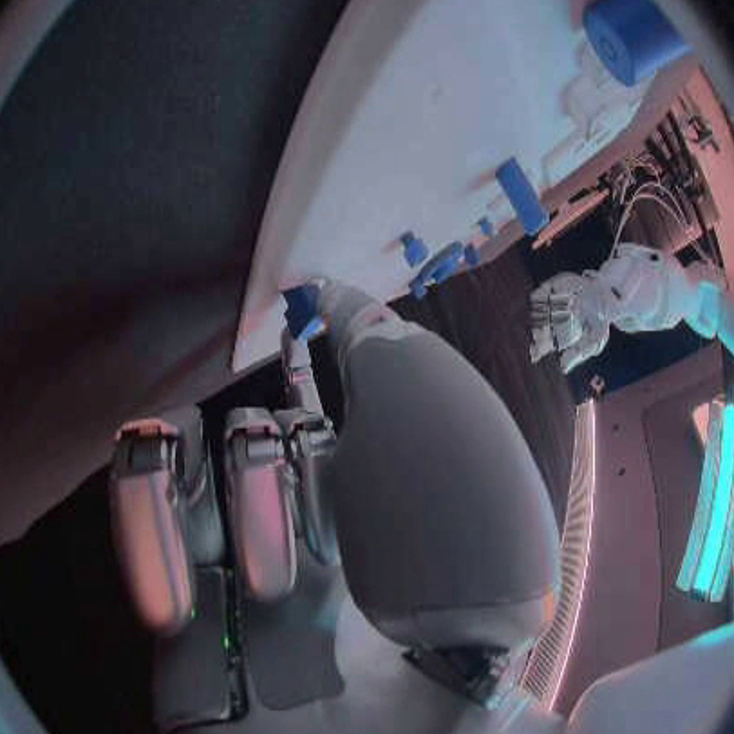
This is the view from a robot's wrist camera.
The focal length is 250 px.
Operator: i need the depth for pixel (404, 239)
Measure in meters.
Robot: 0.127
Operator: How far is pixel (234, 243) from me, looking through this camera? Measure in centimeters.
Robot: 7.7
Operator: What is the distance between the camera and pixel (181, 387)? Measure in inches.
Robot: 5.7
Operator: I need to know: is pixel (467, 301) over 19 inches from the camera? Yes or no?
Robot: yes
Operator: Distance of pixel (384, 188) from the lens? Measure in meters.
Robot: 0.076
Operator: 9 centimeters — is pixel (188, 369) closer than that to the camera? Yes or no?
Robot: no
